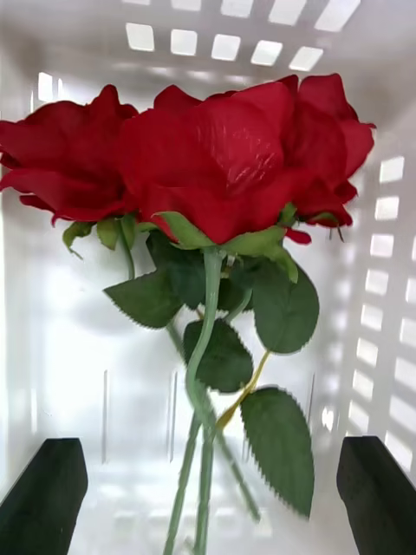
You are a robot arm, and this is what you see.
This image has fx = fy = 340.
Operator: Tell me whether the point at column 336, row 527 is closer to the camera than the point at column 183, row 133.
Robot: nope
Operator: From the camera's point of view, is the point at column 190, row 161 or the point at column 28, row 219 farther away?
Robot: the point at column 28, row 219
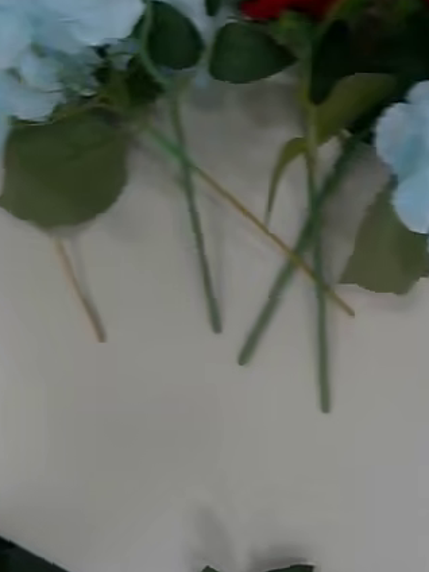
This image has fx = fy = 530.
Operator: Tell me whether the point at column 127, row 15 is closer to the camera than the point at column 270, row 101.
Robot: yep
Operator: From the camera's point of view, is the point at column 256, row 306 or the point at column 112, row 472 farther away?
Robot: the point at column 112, row 472
